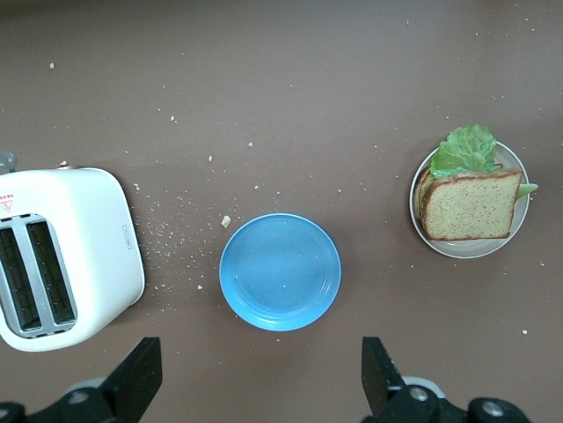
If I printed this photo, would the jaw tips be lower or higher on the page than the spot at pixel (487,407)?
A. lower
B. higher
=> B.
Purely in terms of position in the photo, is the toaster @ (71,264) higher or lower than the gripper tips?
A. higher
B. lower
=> A.
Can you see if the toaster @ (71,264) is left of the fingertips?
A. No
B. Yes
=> B.
